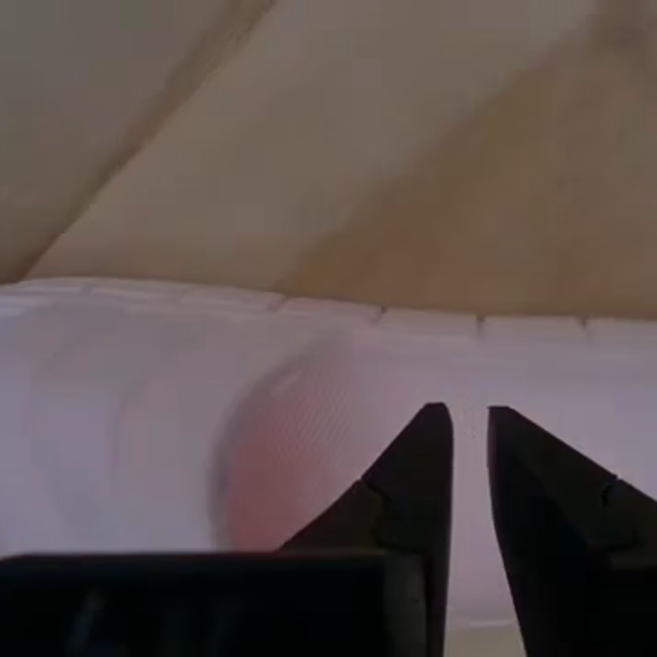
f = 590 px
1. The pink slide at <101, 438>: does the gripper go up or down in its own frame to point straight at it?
down
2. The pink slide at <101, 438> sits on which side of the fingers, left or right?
left
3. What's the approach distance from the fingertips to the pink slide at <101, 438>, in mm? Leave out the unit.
48
